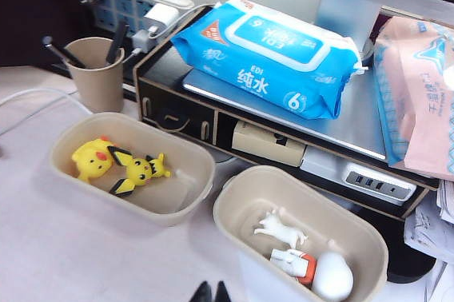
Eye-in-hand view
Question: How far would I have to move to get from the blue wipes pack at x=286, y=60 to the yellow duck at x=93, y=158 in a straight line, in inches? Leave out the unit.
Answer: 9.9

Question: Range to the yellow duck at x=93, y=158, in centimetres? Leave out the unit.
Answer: 42.9

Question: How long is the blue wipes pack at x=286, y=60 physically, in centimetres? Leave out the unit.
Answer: 18.8

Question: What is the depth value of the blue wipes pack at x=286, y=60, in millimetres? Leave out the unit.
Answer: 400

